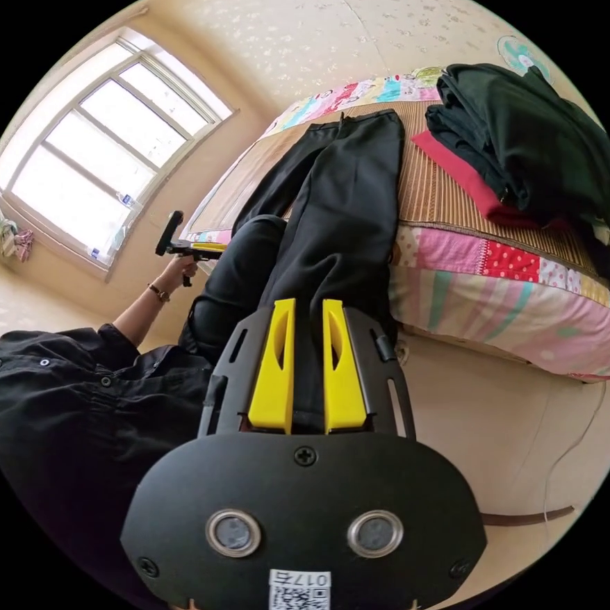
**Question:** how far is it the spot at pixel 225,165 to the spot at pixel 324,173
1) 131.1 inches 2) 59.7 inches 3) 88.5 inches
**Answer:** 2

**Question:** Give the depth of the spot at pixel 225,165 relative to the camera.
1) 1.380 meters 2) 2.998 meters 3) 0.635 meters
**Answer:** 1

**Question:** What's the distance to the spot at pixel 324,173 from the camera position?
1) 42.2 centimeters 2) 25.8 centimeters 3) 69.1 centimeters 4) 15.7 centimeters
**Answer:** 1

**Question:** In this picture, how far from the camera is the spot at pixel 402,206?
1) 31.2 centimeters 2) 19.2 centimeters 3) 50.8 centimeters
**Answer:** 1

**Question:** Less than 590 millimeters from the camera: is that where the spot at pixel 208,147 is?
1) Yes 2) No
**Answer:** 2

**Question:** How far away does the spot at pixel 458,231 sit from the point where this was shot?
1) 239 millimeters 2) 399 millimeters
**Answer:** 1

